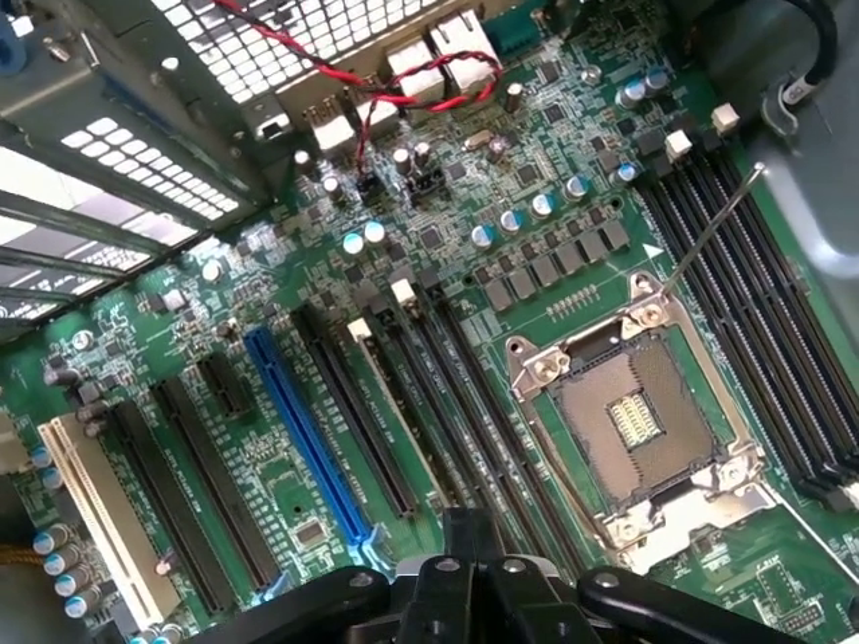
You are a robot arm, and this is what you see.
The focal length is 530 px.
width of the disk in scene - can't see any disk
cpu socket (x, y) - <642, 424>
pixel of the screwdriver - can't see any screwdriver
